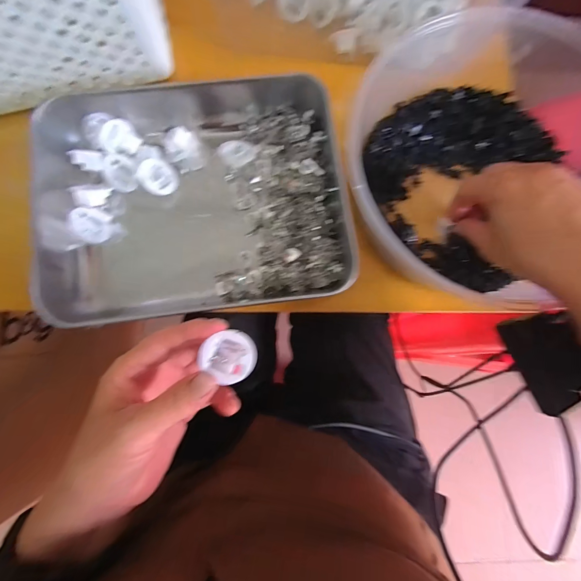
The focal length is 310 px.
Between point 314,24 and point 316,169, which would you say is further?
point 314,24

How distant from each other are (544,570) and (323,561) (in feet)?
1.710

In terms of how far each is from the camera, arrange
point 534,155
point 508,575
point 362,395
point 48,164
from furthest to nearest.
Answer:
point 508,575 > point 362,395 > point 534,155 > point 48,164

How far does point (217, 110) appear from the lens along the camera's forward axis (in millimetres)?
316

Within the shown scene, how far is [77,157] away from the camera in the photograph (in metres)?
0.272

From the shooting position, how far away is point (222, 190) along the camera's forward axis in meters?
0.297

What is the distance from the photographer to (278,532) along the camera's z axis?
20.3 cm

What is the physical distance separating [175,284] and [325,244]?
0.474 ft

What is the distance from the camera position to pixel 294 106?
0.296 metres

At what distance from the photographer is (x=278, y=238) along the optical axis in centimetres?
28.8

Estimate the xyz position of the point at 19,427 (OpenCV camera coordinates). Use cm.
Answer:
(-37.0, 18.8, 42.0)

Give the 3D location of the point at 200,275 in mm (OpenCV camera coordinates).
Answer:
(-84, -14, 286)

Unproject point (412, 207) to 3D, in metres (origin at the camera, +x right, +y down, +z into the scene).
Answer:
(0.118, -0.080, 0.296)

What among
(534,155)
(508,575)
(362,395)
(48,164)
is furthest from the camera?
(508,575)

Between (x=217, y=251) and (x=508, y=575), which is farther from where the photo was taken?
(x=508, y=575)

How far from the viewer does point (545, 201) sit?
20.1 cm

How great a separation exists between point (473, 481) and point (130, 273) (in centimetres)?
67.3

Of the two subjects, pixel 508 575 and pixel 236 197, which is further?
pixel 508 575

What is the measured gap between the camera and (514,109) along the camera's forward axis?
29.7cm

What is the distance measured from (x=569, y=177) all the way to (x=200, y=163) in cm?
29.4

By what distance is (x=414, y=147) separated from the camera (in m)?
0.299

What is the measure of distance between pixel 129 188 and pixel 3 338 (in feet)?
0.864

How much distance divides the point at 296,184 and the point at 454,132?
0.163 m
